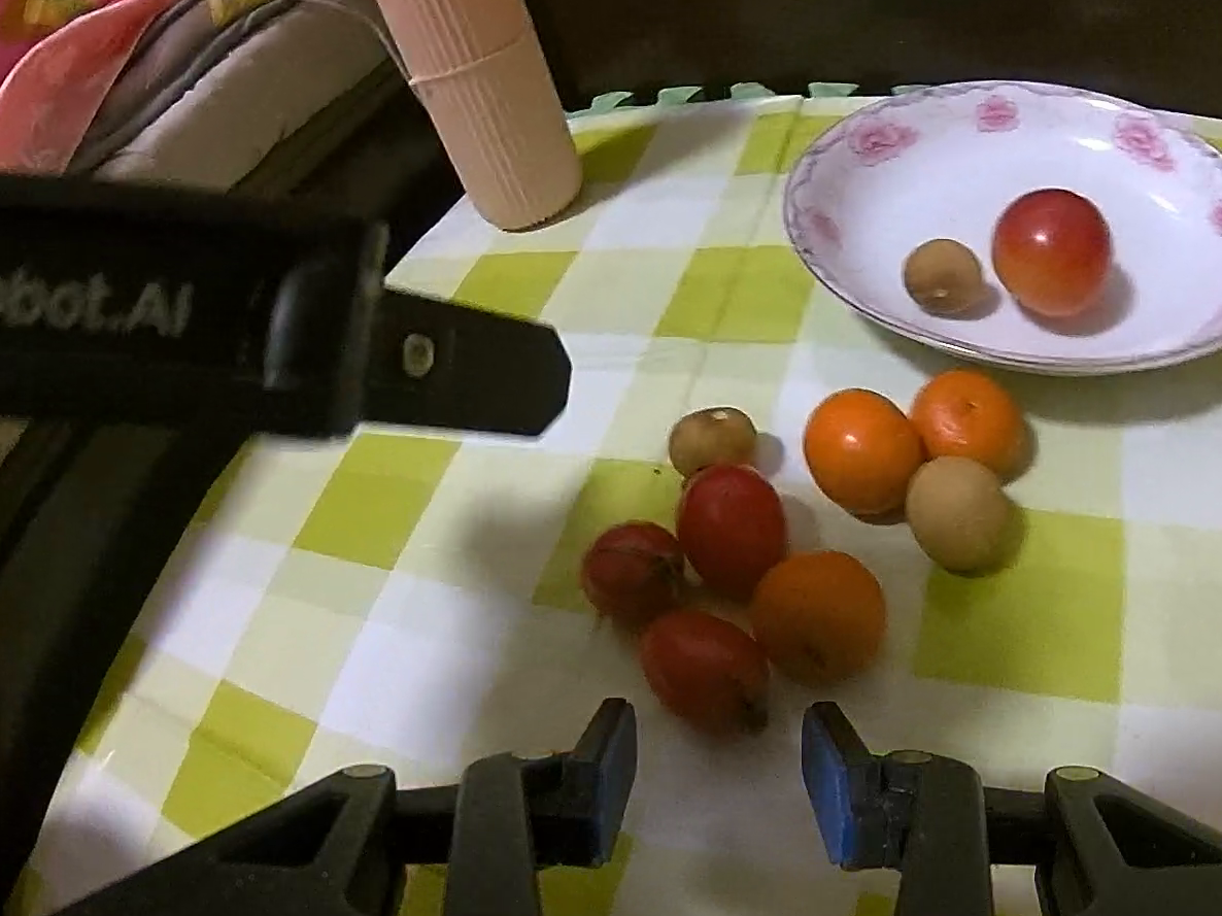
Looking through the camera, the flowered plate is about 28.1 centimetres away.
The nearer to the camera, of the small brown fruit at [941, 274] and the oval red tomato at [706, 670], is the oval red tomato.
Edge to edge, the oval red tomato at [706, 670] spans 3.0 centimetres.
